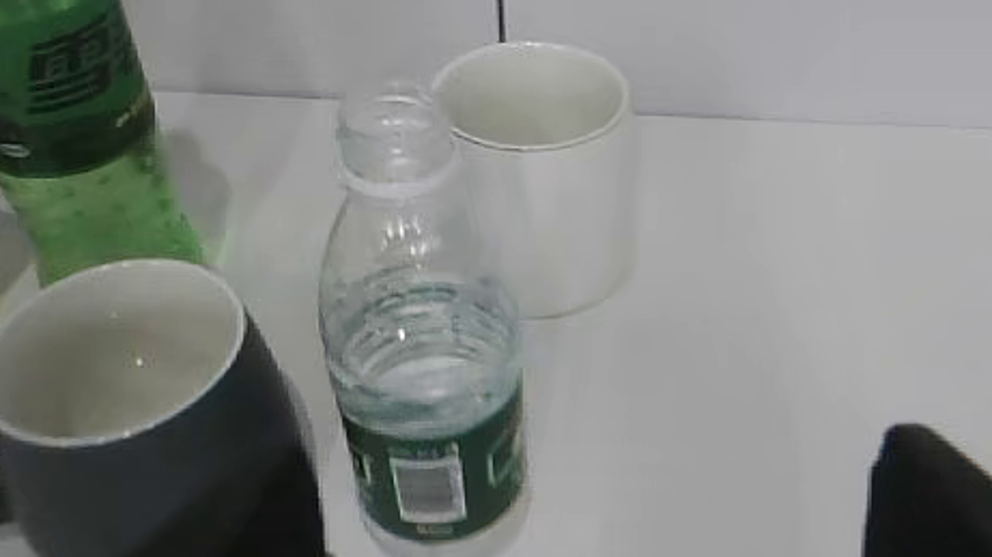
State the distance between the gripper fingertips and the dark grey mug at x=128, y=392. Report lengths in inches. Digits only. 11.0
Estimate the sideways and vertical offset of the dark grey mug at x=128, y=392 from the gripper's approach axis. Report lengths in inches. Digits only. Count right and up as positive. -6.0, -4.0
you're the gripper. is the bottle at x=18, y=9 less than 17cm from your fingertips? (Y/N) N
